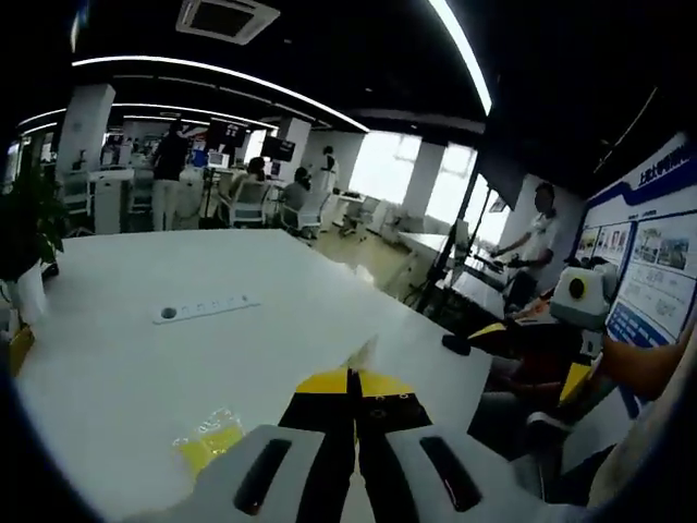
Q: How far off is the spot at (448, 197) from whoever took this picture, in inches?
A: 175.0 inches.
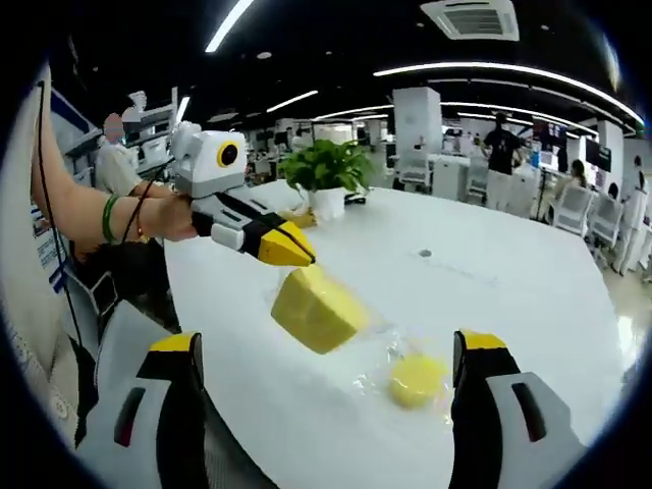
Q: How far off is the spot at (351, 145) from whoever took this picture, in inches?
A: 30.5 inches.
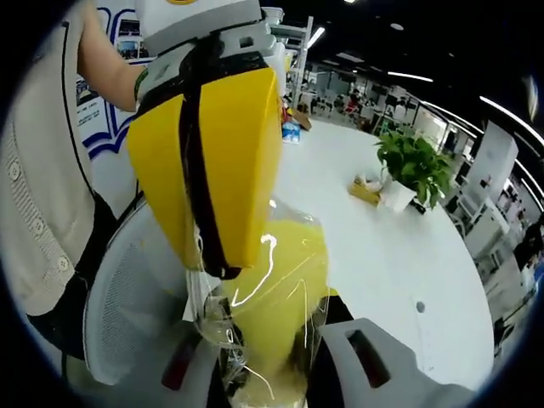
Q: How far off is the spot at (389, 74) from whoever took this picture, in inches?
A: 136.9 inches.
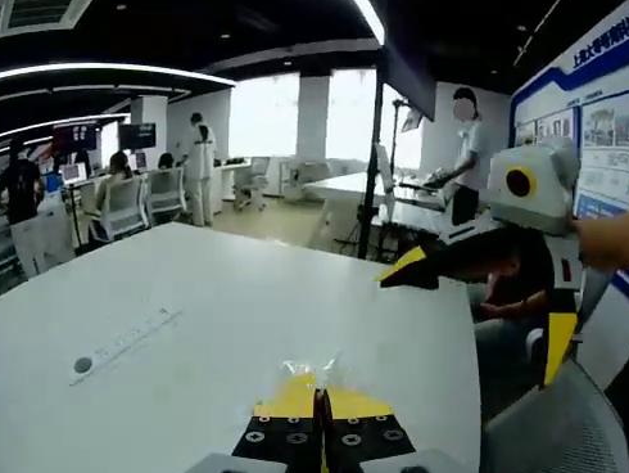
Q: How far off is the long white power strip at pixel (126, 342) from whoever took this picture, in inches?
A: 15.0 inches.
